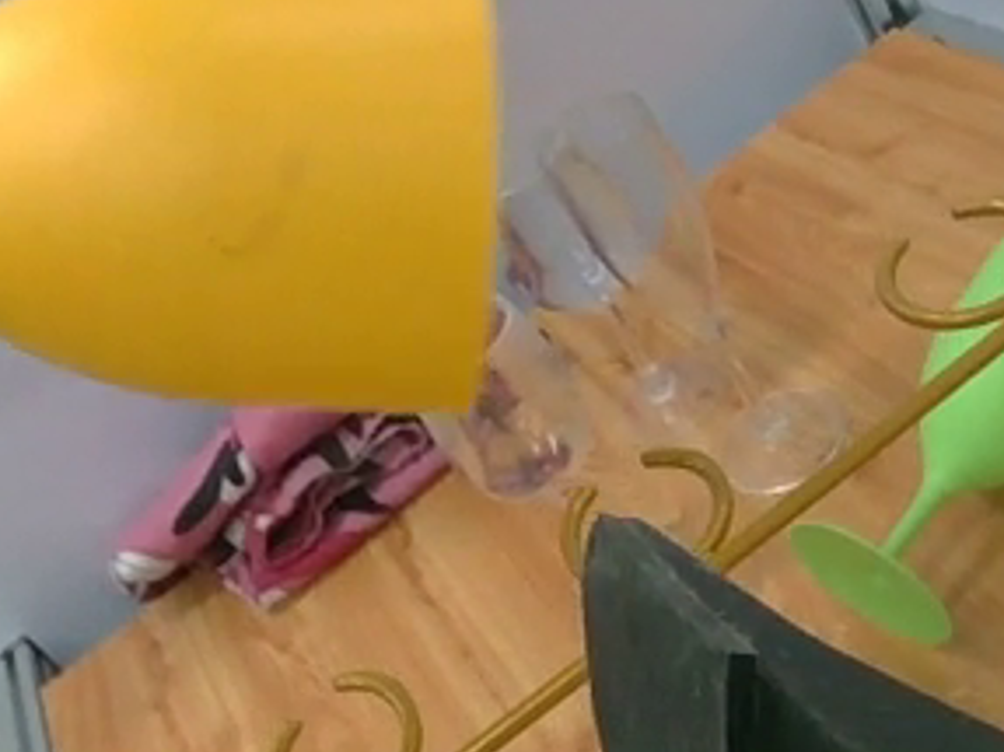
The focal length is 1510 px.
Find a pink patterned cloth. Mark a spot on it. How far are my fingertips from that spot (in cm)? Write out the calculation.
Where the fingertips would meet: pixel (226, 546), depth ≈ 14.9 cm
Pink patterned cloth: pixel (306, 477), depth ≈ 90.8 cm
Forward = object depth - fingertip depth = 90.8 - 14.9 = 75.9 cm
Right of the fingertips ≈ 1.7 cm
Down from the fingertips ≈ 5.8 cm
Straight-line distance = √(forward² + right² + down²) = √(75.9² + 1.7² + 5.8²) = 76.1 cm
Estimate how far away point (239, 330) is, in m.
0.231
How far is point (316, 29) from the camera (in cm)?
22.7
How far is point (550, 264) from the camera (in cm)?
76.3
